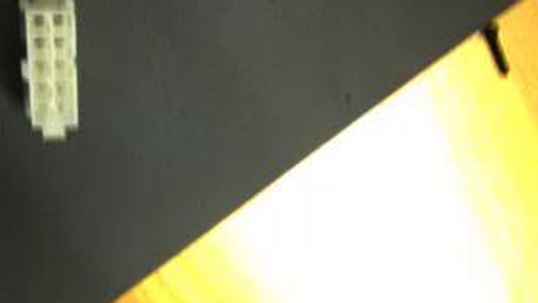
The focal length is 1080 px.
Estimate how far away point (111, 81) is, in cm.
22.1
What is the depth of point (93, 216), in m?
0.233
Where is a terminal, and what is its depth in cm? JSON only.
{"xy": [47, 56], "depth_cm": 20.8}
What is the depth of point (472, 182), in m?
0.244
